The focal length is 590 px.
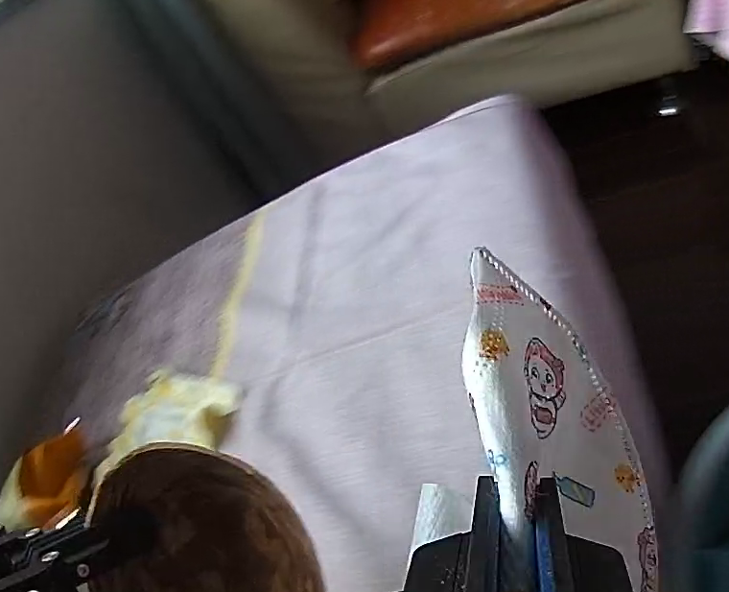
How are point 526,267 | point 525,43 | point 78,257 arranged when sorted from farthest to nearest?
point 525,43, point 78,257, point 526,267

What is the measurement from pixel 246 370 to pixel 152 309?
0.683ft

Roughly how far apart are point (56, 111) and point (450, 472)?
2.974 ft

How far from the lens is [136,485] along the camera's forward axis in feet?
0.667

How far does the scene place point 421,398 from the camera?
0.317 meters

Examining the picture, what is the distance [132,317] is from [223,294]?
0.491ft

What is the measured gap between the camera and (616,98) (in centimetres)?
125.2

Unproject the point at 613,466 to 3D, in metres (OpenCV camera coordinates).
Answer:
(0.061, 0.043, 0.132)

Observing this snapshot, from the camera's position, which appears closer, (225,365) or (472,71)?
(225,365)

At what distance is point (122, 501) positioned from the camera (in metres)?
0.202

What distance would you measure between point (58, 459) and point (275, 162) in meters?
0.880

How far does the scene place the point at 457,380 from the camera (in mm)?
313

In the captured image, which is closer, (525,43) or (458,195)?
(458,195)

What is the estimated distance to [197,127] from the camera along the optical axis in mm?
1242

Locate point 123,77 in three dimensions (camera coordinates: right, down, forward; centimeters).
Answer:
(-49.2, -42.4, 103.6)

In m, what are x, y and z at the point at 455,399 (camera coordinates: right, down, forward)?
(0.047, 0.055, 0.305)

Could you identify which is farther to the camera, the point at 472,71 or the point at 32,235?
the point at 472,71

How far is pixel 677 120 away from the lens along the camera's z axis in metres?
1.130

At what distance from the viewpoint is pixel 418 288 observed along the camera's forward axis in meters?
0.378

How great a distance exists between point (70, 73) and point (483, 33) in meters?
0.751

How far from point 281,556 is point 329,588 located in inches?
3.21

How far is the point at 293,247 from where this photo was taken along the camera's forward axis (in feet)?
1.622

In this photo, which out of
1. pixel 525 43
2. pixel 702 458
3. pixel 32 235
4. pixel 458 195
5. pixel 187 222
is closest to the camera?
pixel 702 458
